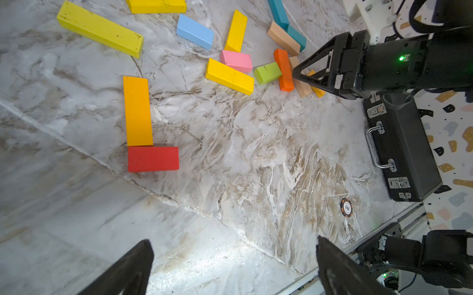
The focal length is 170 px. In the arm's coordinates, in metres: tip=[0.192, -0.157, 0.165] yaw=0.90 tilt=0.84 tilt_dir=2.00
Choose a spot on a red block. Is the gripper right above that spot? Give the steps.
Red block: at (146, 158)
Going straight down, the gripper lands at: (182, 220)
Offset right in the picture ≈ -0.053 m
Offset up in the picture ≈ 0.074 m
Picture right, in the arm's axes = (cos(yaw), sin(yaw)) = (cos(0.90), sin(0.90)) = (0.622, 0.783)
Picture up, in the arm's axes = (-sin(yaw), cos(yaw)) = (-0.783, 0.622)
Move = offset right · picture right + offset up · picture up = -0.053 · (0.622, 0.783) + 0.074 · (-0.783, 0.622) = (-0.091, 0.005) m
Goal = tip + move = (0.192, -0.157) + (-0.091, 0.005) = (0.101, -0.152) m
Length of the move = √((-0.091)² + 0.005²) = 0.091 m
Lined up (within 0.02 m)? 0.091 ≥ 0.02, so no
